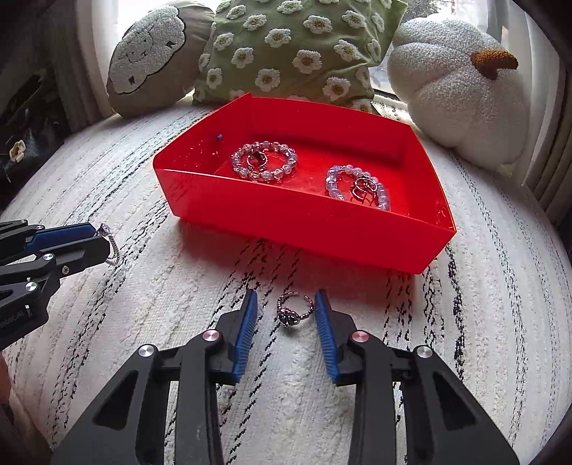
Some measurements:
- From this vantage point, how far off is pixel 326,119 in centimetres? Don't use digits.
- Twenty-three centimetres.
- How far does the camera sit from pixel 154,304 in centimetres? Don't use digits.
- Twelve centimetres.
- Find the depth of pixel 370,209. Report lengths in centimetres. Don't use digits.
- Ten centimetres.
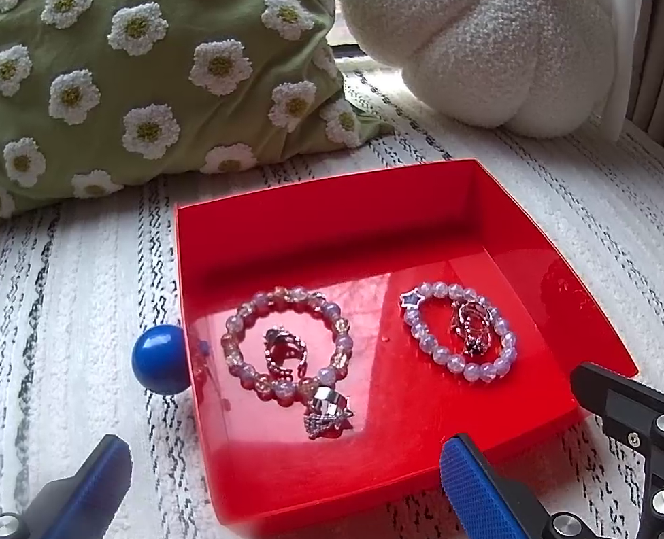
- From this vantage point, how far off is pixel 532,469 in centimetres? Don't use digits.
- Eighteen centimetres.
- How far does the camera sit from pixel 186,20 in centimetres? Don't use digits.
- Twenty-seven centimetres.
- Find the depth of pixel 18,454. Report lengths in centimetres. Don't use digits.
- Seventeen centimetres.
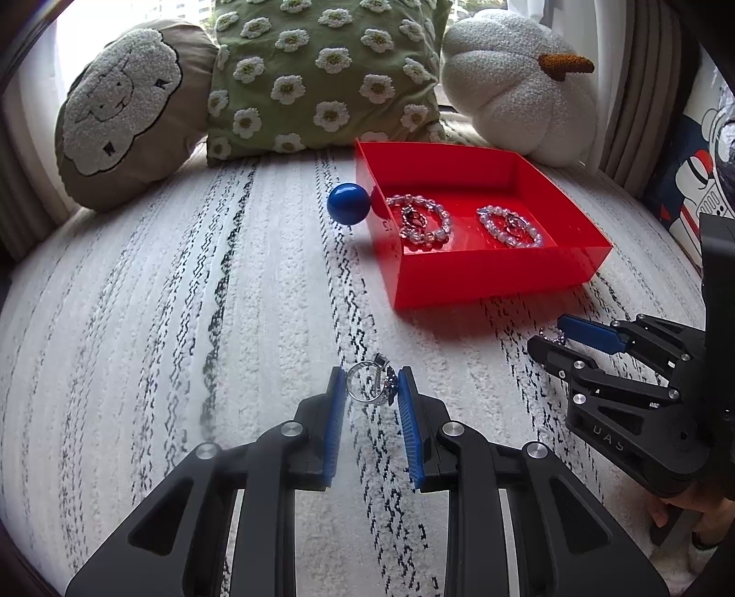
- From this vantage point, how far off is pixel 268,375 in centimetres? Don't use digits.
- Sixteen centimetres.
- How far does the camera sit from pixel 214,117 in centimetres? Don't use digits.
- Thirty centimetres.
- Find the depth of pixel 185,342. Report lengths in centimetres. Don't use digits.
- Seventeen centimetres.
